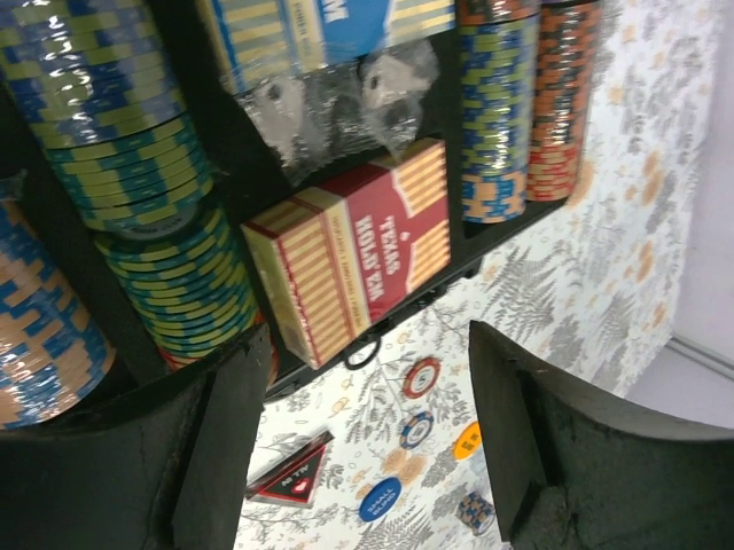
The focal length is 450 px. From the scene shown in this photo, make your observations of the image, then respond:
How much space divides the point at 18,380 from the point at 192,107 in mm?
91

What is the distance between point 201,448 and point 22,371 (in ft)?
0.232

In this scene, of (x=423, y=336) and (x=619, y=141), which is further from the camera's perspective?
(x=619, y=141)

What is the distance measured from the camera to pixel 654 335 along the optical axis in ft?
2.621

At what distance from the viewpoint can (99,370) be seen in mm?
141

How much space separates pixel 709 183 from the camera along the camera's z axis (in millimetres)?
593

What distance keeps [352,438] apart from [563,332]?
1.001 ft

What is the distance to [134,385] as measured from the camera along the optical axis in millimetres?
163

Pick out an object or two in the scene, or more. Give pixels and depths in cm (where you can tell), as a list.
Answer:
- clear bag (333, 103)
- chip rows (103, 126): 10.9 cm
- blue card box (333, 29): 14.1 cm

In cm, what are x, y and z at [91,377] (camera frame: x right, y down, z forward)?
(-8.8, 3.1, 13.8)

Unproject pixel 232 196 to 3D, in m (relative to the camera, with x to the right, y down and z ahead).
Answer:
(-0.048, -0.027, 0.153)

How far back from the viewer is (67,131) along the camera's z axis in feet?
0.352

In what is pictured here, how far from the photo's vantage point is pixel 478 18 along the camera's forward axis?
0.581 feet

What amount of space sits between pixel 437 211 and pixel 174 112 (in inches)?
4.76

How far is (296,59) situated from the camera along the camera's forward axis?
0.451 ft

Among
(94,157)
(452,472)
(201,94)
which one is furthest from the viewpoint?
(452,472)

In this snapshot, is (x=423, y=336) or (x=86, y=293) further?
(x=423, y=336)

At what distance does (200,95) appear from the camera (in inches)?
5.22
